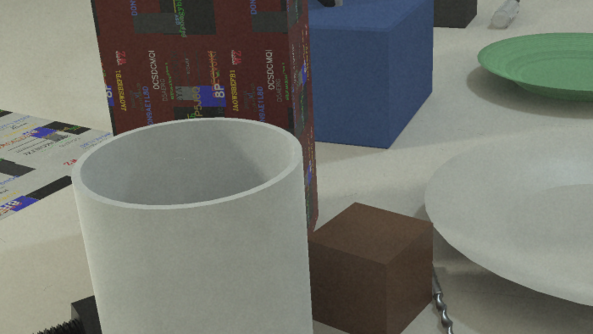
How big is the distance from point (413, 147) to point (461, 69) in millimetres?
191

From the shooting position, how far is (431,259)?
351mm

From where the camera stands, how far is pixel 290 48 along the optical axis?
350 millimetres

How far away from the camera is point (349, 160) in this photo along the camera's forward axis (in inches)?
20.51

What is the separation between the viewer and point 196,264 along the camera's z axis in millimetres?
251

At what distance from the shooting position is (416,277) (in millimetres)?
341

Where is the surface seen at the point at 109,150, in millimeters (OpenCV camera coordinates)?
(-73, -6, 300)

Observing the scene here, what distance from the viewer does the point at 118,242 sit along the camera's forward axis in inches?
9.97

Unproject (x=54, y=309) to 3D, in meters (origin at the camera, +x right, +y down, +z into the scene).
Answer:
(-0.119, 0.070, 0.375)

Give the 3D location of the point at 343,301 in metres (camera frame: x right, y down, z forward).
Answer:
(0.021, 0.060, 0.337)

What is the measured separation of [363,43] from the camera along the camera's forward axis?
0.51 meters

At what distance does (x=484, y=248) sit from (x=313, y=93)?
0.20m

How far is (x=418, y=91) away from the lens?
59.2cm

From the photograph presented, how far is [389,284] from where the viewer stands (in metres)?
0.32
